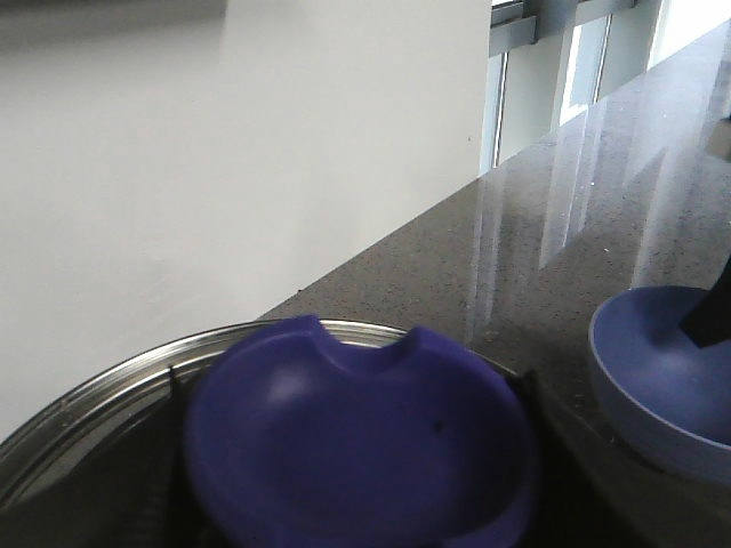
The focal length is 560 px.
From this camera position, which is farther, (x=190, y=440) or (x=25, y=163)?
(x=25, y=163)

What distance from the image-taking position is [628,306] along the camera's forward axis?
0.426m

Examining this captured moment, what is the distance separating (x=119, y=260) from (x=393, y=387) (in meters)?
0.346

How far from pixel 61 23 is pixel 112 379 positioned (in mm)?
253

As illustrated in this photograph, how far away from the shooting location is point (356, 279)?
570mm

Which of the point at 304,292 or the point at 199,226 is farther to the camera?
the point at 304,292

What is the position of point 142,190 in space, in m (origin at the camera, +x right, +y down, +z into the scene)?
(-0.156, -0.043, 0.394)

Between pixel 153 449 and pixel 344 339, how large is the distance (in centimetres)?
12.1

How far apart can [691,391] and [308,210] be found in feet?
1.134

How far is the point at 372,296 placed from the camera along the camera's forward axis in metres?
0.545

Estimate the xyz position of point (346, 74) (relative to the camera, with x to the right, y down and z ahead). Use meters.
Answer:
(-0.018, -0.163, 0.520)

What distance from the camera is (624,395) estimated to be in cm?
34.6

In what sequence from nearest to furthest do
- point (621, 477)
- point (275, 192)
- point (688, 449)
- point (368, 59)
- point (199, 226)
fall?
point (621, 477)
point (688, 449)
point (199, 226)
point (275, 192)
point (368, 59)

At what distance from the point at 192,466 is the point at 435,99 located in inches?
24.17

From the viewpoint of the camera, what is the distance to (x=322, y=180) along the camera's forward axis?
1.769 ft

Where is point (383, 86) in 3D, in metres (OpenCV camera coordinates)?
(0.017, -0.166, 0.568)

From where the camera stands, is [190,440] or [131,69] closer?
[190,440]

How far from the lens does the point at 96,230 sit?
37.7cm

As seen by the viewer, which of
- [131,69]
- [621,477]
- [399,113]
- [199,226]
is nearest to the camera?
[621,477]

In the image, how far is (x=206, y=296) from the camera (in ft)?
1.526

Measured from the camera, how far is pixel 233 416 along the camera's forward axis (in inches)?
3.61

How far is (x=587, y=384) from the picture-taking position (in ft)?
1.442
